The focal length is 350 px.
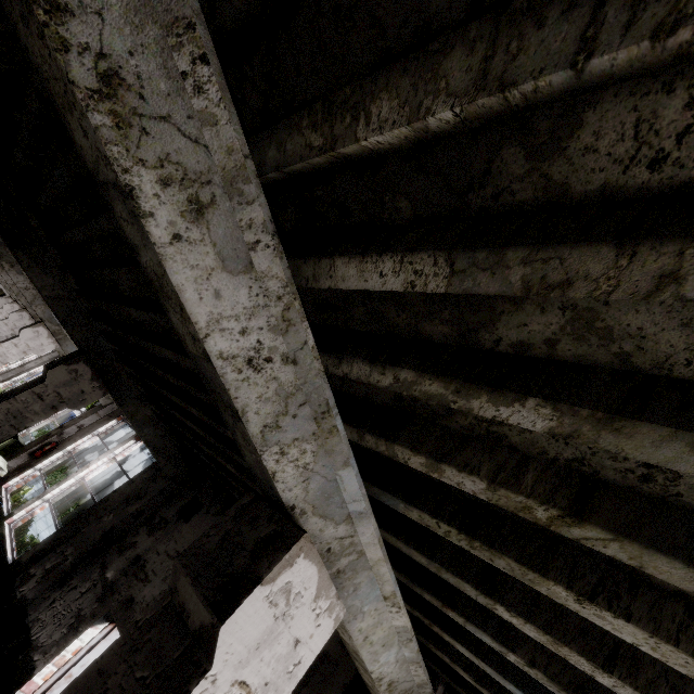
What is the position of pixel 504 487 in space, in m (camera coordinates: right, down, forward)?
(0.68, 0.61, 1.50)

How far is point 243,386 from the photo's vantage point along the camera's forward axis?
1.57 metres

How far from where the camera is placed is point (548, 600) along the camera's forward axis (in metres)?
1.94

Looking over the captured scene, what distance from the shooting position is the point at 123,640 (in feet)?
5.69

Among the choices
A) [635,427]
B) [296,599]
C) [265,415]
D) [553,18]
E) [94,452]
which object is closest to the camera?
[553,18]

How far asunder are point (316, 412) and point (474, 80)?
143 cm

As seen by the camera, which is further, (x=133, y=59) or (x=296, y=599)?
(x=296, y=599)

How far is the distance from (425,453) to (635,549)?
0.84 m

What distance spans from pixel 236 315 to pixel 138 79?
82cm

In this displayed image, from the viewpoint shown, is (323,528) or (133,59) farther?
(323,528)

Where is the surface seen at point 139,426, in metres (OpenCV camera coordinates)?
(-4.09, 1.57, 6.83)

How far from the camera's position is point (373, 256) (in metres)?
1.34

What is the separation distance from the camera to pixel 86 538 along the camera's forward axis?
6.58 m

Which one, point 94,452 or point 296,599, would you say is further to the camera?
point 94,452

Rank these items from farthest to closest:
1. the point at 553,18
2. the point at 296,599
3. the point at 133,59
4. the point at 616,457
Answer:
1. the point at 296,599
2. the point at 616,457
3. the point at 133,59
4. the point at 553,18

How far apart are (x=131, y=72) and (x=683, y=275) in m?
1.62

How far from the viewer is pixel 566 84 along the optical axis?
80 cm

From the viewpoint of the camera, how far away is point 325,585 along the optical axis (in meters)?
2.02

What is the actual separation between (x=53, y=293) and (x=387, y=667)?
22.2ft

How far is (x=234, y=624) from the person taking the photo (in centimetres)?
158

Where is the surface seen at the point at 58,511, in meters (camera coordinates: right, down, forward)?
(-15.07, 8.57, 18.09)

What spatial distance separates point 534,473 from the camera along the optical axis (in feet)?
4.86

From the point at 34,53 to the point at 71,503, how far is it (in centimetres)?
2707
